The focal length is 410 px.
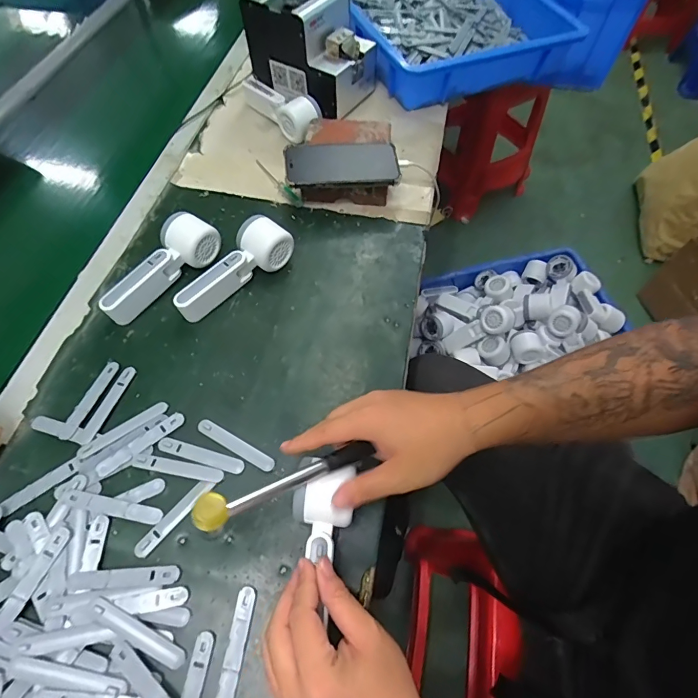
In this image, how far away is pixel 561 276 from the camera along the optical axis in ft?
3.323

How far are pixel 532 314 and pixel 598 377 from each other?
649mm

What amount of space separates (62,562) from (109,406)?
154 millimetres

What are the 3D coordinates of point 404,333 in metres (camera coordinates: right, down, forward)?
(0.069, -0.019, 0.510)

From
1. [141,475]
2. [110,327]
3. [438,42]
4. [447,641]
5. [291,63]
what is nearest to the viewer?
[141,475]

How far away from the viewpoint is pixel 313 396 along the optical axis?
0.467 meters

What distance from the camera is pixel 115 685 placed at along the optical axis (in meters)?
0.333

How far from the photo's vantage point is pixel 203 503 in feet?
0.980

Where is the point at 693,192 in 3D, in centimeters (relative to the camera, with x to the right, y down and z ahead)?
(123.9, -56.2, 147.2)

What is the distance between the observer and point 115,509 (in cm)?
40.0

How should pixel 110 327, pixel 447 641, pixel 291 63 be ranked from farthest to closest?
pixel 447 641 > pixel 291 63 > pixel 110 327

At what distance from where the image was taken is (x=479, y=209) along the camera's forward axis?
1.561 meters

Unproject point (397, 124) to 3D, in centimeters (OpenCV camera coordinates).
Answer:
(8.5, -39.5, 71.8)

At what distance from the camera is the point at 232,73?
30.75 inches

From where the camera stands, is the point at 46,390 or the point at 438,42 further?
the point at 438,42

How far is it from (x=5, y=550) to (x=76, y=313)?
0.270 metres

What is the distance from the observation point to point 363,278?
0.555 meters

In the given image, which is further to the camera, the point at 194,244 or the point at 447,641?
the point at 447,641

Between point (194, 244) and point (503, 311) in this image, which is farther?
point (503, 311)

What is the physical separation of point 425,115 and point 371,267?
35.9 cm

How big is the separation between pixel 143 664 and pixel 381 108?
0.842 m

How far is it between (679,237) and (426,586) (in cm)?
151.6

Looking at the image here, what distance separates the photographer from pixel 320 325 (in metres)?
0.510
